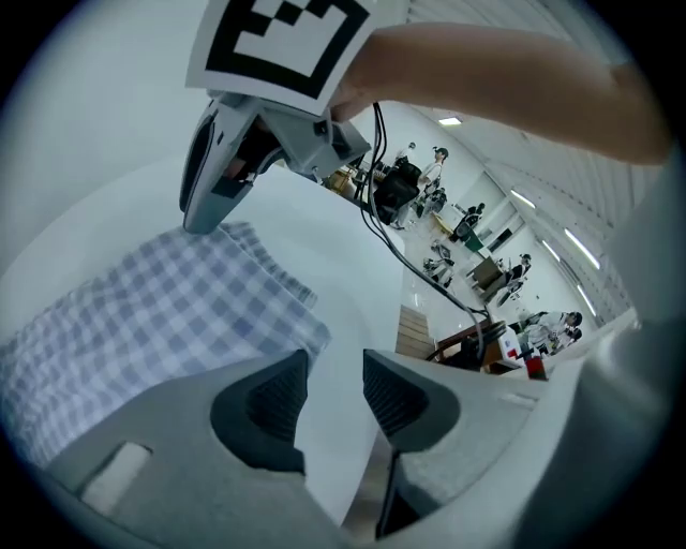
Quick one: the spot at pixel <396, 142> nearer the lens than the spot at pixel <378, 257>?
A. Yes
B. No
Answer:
B
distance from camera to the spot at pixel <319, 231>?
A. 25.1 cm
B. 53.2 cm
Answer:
A
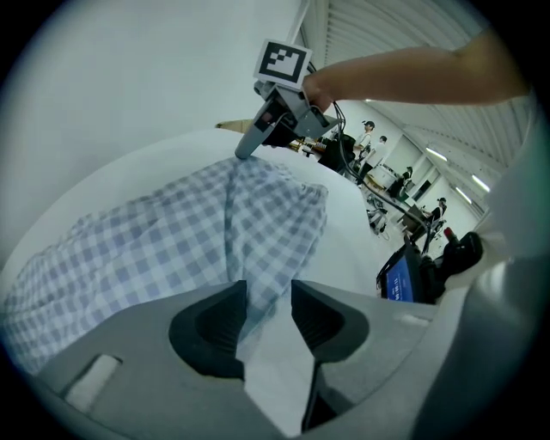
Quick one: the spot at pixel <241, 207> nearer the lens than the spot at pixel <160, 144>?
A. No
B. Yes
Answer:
B
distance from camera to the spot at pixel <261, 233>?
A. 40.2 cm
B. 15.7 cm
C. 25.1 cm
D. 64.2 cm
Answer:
B
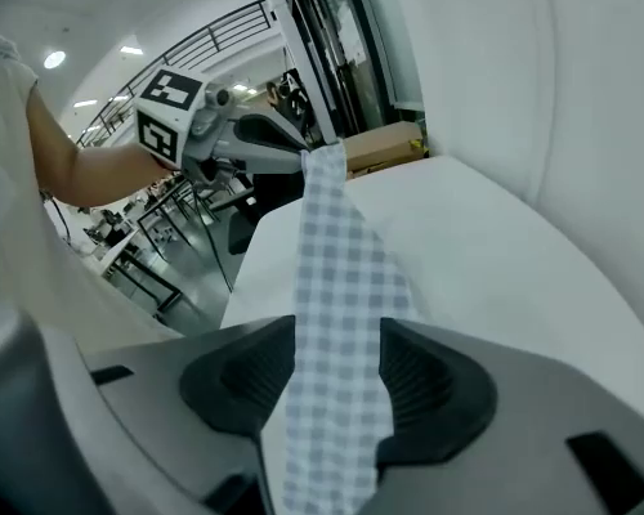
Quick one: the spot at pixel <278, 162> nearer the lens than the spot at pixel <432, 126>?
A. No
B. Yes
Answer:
B
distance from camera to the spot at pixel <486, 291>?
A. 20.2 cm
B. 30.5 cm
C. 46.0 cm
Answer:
A
